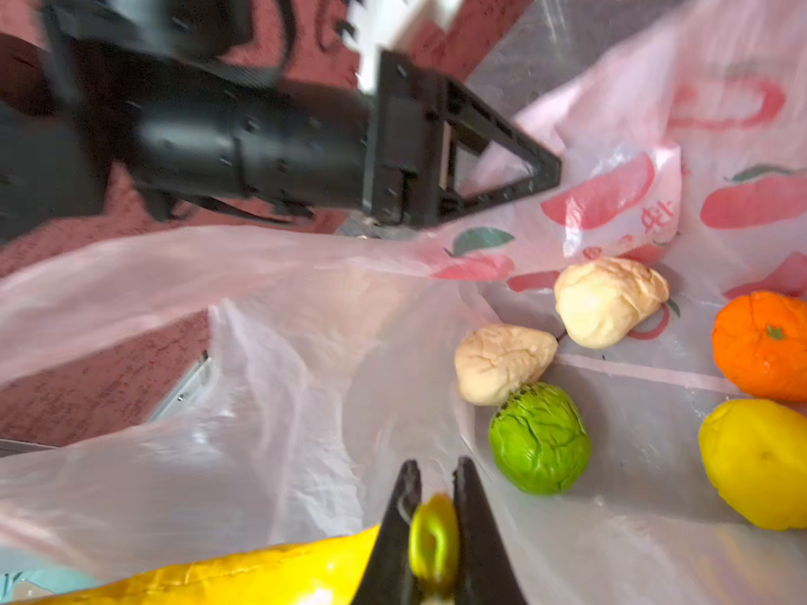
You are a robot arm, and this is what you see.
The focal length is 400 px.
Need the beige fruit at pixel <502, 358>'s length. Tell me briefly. 8.2 cm, roughly.
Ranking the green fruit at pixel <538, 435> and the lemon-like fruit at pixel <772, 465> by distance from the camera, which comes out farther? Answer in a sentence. I'd go with the green fruit.
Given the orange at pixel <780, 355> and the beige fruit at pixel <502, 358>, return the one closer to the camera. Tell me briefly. The orange, by the look of it.
